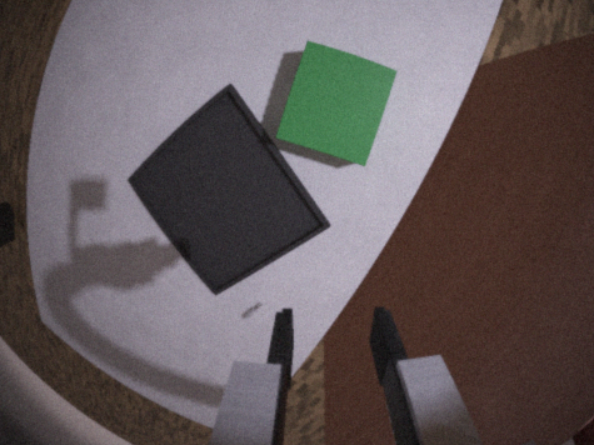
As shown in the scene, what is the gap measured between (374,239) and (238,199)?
0.630ft

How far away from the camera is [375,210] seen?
346mm

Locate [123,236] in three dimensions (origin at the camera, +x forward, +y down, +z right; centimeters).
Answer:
(39.5, 2.8, -29.5)

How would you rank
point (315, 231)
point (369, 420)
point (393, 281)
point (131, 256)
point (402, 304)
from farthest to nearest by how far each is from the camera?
point (393, 281), point (402, 304), point (369, 420), point (131, 256), point (315, 231)

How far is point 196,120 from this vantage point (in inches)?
12.64

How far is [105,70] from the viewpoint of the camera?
30.4cm

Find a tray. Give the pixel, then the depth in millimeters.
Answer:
[226, 194], 352 millimeters

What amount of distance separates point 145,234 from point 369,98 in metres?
0.378

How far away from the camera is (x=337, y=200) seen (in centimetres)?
34.6

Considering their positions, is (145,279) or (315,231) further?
(145,279)

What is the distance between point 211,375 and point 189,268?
0.267 metres

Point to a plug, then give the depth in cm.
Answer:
(251, 311), 40.8 cm

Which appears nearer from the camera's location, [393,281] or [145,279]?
[145,279]

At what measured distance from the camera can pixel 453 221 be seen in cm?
64.5

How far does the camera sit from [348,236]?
36.1 cm

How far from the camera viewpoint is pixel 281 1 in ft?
0.862

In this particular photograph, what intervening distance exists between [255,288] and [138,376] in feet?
1.576

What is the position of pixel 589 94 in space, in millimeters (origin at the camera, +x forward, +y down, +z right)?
(253, -239, 567)

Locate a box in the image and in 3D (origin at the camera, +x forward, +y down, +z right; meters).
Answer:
(335, 103), at (0.269, -0.128, 0.041)

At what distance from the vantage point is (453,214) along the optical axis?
25.88 inches
